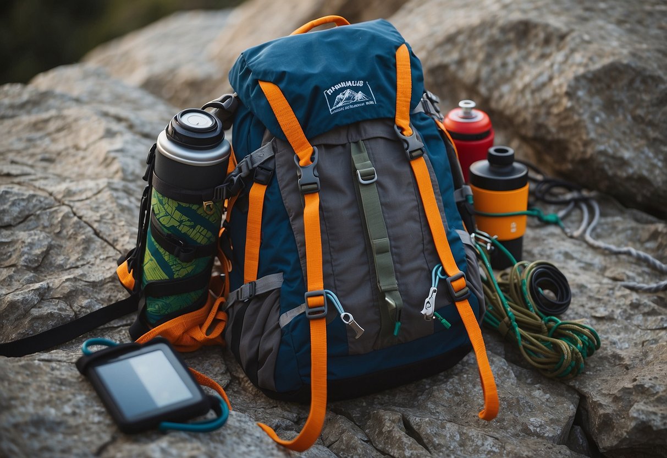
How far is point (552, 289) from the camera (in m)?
3.09
